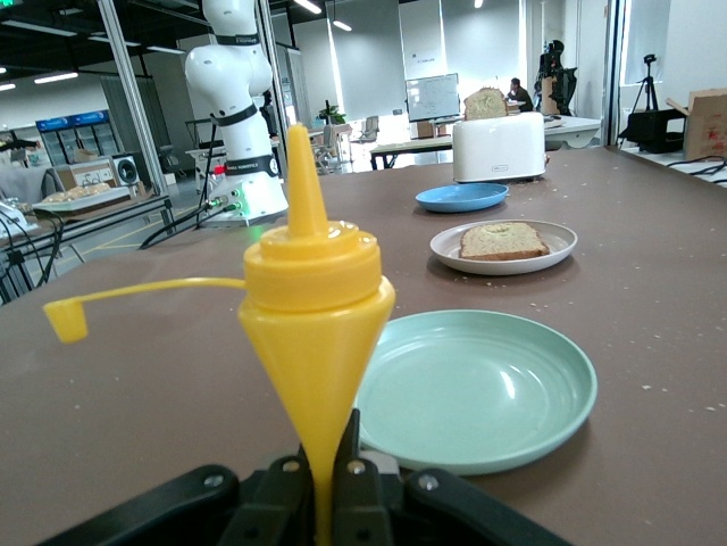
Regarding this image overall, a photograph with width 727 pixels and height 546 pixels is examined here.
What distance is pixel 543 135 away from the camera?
42.69 inches

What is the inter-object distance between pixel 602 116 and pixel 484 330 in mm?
1406

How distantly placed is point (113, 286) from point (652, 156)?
1385 mm

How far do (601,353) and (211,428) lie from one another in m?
0.328

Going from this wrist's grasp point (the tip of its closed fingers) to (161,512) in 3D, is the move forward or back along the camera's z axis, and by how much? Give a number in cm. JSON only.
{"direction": "back", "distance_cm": 6.6}

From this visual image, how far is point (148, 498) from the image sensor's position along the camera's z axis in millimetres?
103

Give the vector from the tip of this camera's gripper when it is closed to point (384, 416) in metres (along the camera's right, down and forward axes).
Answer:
(0.024, 0.045, 0.160)

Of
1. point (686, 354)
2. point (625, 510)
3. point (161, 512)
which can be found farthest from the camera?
point (686, 354)

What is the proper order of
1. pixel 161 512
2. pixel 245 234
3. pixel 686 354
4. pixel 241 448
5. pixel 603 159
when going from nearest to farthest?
1. pixel 161 512
2. pixel 241 448
3. pixel 686 354
4. pixel 245 234
5. pixel 603 159

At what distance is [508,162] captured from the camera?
109.7 cm

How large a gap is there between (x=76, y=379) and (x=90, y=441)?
12.7 centimetres

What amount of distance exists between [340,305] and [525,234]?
21.98 inches

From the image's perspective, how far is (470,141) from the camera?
1.092 meters

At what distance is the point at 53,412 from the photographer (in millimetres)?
396

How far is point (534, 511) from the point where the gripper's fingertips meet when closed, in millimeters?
145

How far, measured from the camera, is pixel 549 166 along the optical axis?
128.3 cm

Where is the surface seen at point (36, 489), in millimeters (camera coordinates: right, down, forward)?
(-232, 151, 306)

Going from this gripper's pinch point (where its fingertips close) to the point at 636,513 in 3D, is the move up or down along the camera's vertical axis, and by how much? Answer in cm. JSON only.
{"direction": "down", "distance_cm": 6.6}

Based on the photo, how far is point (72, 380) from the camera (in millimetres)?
446

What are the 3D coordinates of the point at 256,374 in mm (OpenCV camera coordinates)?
(-104, 94, 413)

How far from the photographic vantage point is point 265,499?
10.4 cm

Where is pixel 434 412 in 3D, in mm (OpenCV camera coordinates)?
(50, 100, 321)

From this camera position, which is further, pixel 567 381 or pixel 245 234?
pixel 245 234

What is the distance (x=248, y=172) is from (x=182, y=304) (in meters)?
0.543

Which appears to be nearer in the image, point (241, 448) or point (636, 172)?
point (241, 448)

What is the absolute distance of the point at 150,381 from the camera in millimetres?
424

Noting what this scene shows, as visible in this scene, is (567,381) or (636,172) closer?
(567,381)
